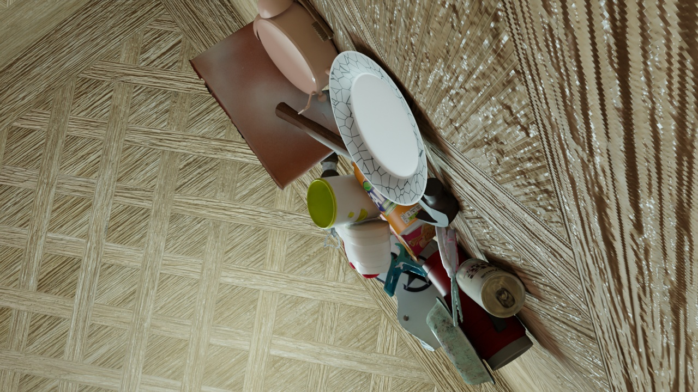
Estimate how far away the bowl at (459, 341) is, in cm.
79.6
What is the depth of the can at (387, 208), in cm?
77.6
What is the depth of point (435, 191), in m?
0.691
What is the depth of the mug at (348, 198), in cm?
82.7
